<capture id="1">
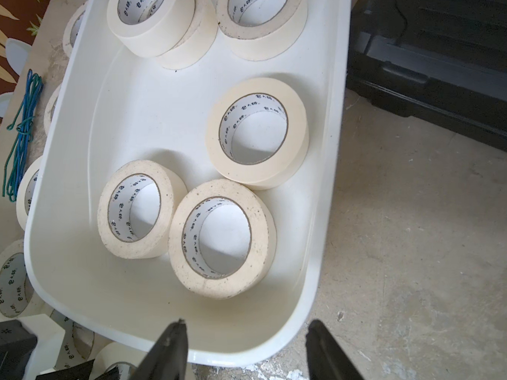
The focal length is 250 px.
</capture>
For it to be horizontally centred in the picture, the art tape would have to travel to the right.
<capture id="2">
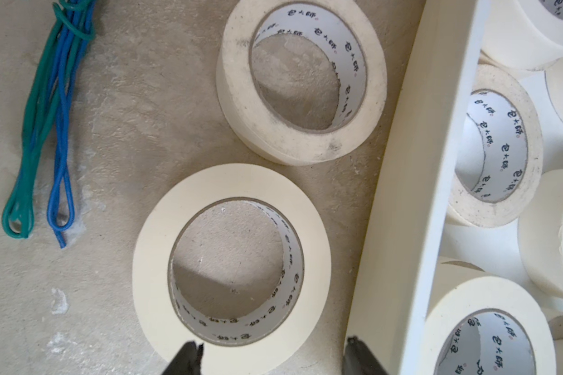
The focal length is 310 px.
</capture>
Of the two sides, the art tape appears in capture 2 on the right.
